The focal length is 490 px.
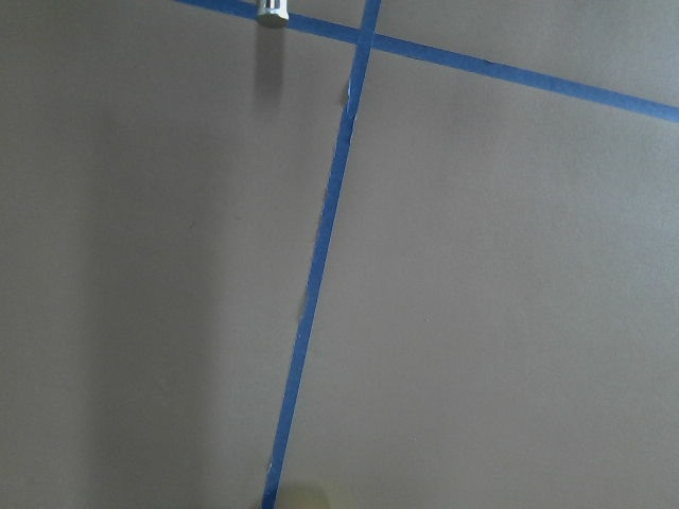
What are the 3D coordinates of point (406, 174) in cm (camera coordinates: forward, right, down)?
(35.1, 4.7, -5.6)

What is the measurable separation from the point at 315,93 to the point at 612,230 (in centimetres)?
24.3

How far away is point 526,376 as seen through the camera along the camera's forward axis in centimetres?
38.1

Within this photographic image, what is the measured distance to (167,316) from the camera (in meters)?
0.352

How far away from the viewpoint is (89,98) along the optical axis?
32.6cm

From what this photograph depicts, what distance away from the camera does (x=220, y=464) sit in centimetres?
37.2

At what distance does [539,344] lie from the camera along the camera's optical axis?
37.8 centimetres

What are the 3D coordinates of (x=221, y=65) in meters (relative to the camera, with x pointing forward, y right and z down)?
(0.330, -0.080, -0.126)

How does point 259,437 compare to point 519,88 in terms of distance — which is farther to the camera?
point 259,437

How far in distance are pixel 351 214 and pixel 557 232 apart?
0.155m

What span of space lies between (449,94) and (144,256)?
0.794 feet

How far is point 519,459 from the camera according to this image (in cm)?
39.1

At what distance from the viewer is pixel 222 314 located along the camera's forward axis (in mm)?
355

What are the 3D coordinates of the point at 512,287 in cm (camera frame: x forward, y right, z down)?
(37.0, 13.0, 2.6)

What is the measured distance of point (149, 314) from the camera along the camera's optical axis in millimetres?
351

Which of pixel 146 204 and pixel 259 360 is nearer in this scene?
pixel 146 204

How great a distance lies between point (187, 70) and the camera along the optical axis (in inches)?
12.95

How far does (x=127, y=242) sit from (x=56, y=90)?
0.109 meters

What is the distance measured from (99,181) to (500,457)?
1.195 feet

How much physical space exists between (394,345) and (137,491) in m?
0.223

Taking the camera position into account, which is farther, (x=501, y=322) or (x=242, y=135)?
(x=501, y=322)
